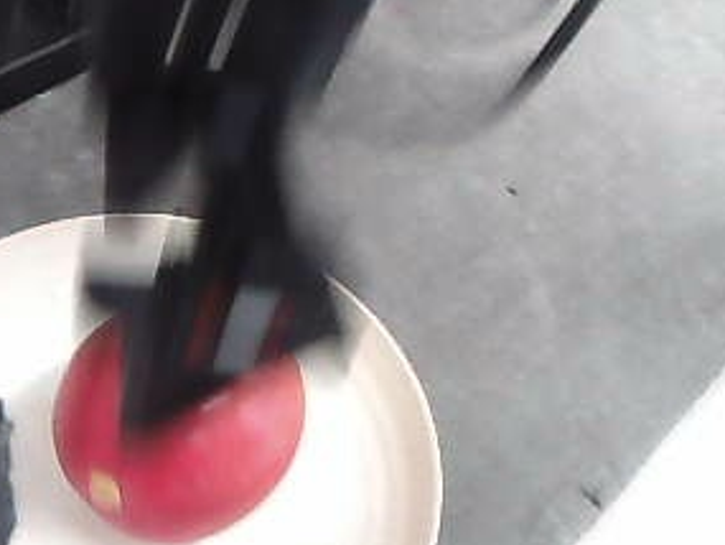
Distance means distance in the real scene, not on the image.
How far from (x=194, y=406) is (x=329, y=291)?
52 mm

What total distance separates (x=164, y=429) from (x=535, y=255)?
0.813ft

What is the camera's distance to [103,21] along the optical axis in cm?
24.5

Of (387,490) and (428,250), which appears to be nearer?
(387,490)

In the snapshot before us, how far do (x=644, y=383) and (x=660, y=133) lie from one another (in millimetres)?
171

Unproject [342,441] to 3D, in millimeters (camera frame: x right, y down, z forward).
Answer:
(-7, 63, 443)

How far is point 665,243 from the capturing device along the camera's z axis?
0.567 metres

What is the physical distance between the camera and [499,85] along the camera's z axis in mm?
610

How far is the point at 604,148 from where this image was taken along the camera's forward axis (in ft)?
1.967

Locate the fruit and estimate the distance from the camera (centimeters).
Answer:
(179, 436), 35.5 centimeters

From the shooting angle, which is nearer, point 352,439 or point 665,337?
point 352,439

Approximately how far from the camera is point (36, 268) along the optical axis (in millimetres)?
445

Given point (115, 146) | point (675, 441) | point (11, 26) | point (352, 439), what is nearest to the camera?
point (115, 146)

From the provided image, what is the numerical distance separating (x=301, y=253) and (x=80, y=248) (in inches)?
7.70

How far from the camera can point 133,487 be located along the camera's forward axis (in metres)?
0.359

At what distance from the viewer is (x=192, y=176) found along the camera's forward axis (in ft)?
0.870

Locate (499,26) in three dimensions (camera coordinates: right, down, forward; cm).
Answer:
(7.8, -14.0, 64.5)

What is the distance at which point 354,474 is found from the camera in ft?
1.429
